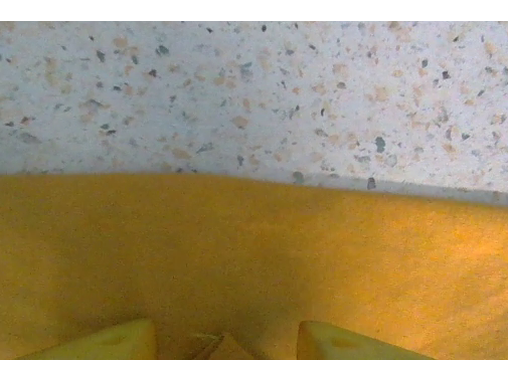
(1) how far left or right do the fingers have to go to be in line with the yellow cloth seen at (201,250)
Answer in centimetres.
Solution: left: 0.7
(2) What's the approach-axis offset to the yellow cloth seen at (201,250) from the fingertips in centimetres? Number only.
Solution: 1.7
